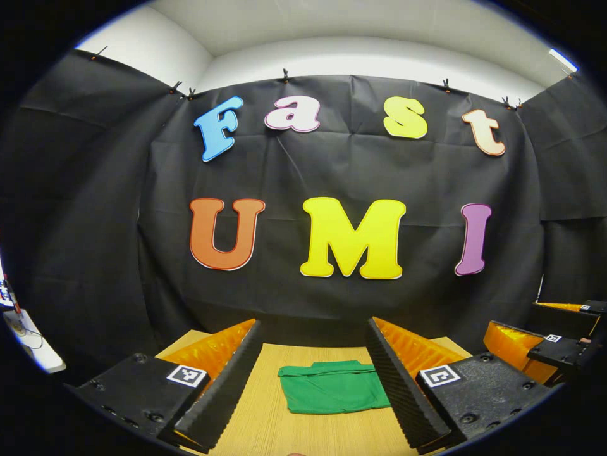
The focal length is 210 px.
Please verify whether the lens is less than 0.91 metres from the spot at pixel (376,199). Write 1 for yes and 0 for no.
1
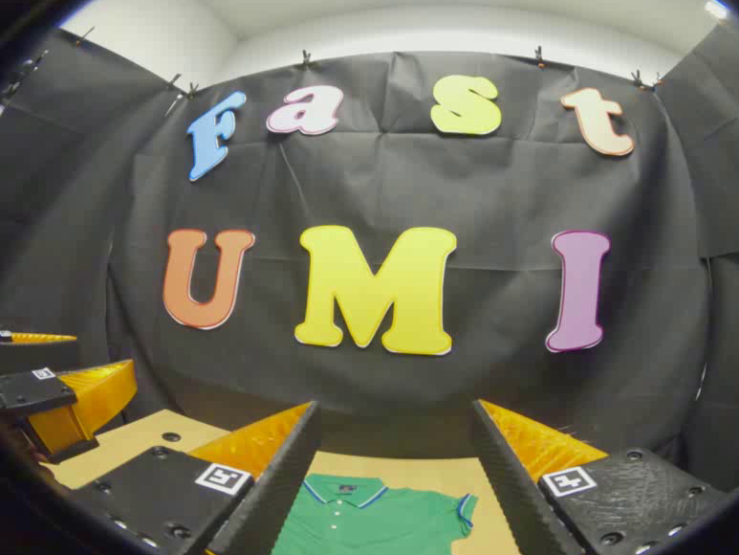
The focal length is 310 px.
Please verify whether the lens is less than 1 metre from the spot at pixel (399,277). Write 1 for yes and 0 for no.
1
